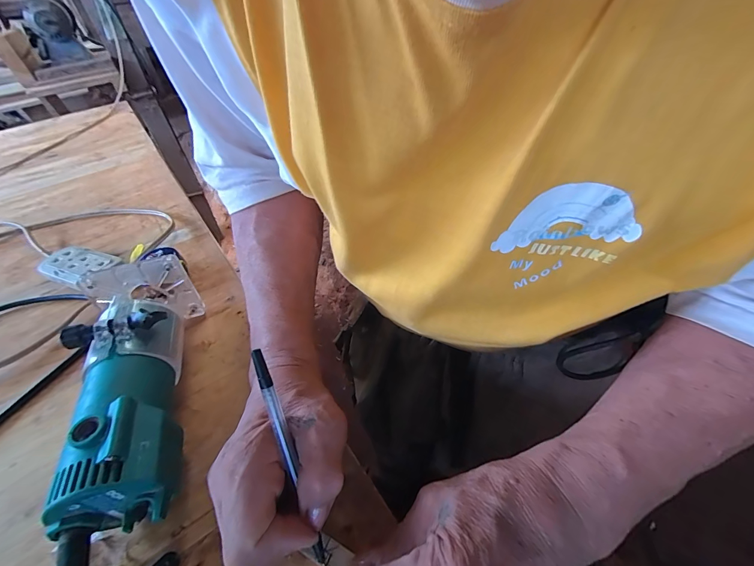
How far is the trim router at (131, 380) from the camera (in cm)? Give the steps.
Endpoints: (140, 260), (112, 528)
True span ~ 23.1 cm
Span in the image = sqrt((140 - 112)**2 + (528 - 260)**2) = 269 px
Focal length ~ 350 px
Depth = focal length * true span / span in the image = 350 * 23.1 / 269 = 30.1 cm
